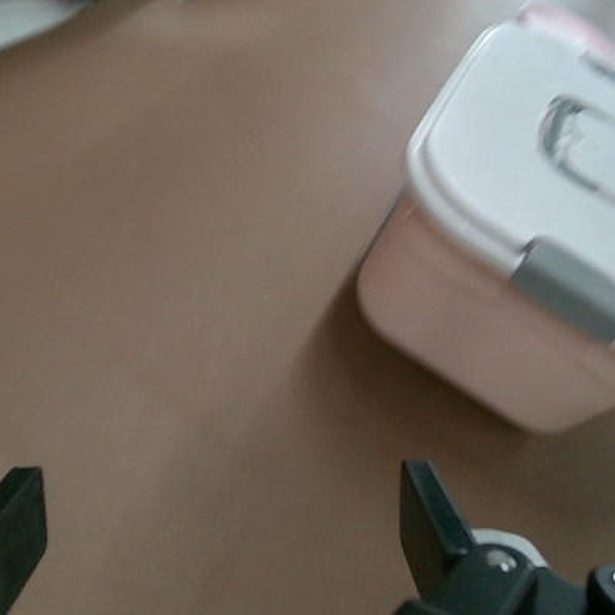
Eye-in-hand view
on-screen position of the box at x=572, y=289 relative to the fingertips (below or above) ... Above
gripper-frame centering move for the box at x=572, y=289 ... Right 0.173 m; up 0.027 m
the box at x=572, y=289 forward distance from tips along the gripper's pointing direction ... 0.156 m
